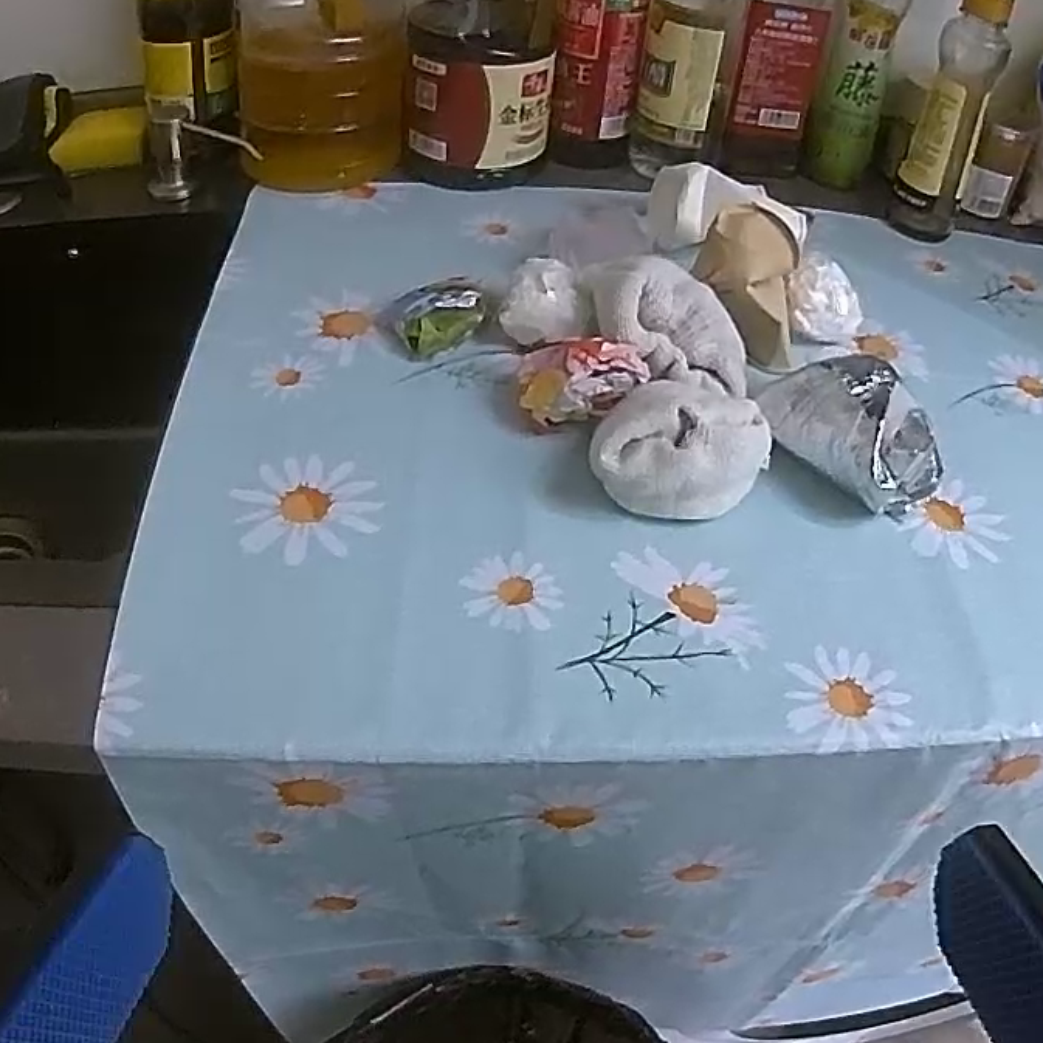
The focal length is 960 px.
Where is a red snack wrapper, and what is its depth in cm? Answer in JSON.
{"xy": [580, 383], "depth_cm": 42.4}
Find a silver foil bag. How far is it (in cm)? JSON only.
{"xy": [859, 437], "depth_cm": 41.2}
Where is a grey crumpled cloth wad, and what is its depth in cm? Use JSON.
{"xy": [681, 453], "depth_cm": 39.0}
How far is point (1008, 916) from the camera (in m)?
0.091
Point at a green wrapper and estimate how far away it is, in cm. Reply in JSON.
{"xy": [440, 316], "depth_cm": 47.7}
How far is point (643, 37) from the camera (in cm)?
57.2
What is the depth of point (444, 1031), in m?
0.623
